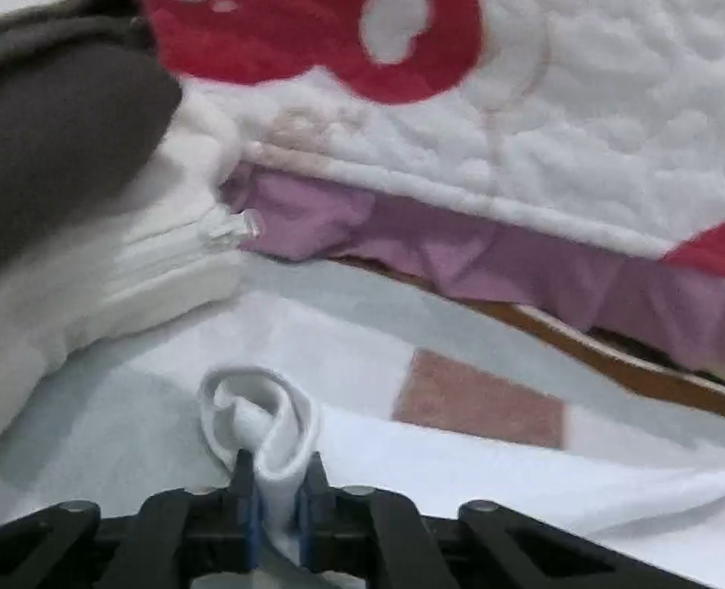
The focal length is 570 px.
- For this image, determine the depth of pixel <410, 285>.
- 26.0 centimetres
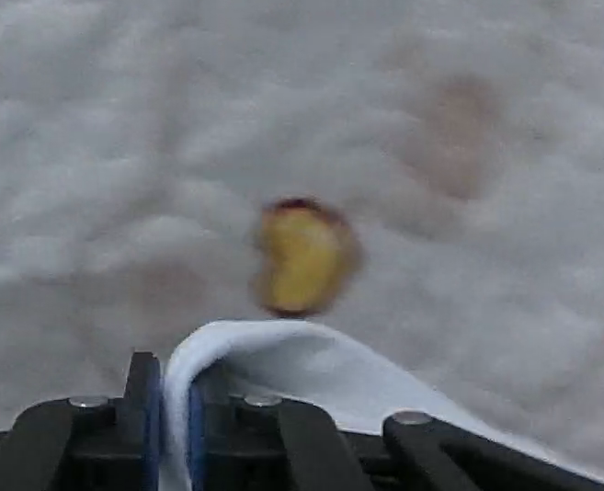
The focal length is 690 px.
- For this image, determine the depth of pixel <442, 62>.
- 19.3 centimetres
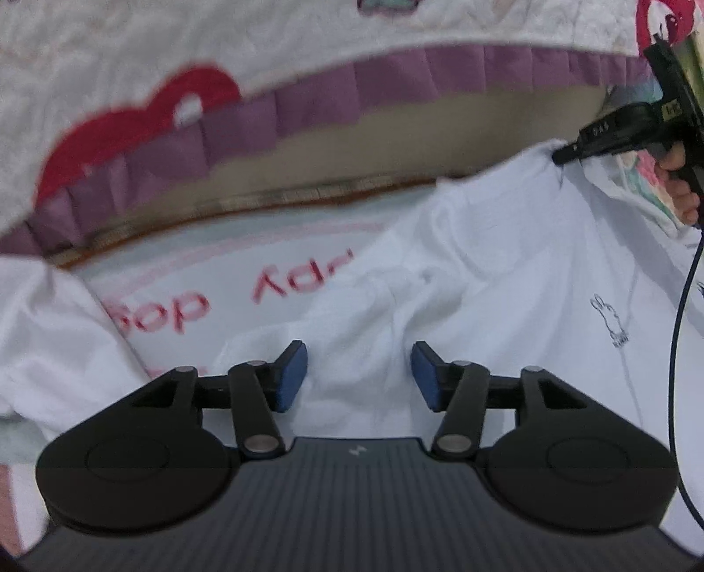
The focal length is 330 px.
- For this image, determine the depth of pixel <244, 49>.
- 16.6 centimetres
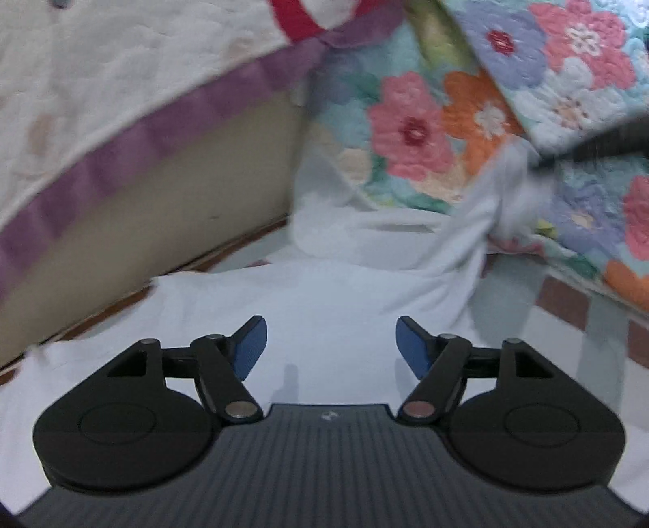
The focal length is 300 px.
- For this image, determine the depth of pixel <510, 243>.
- 29.8 centimetres
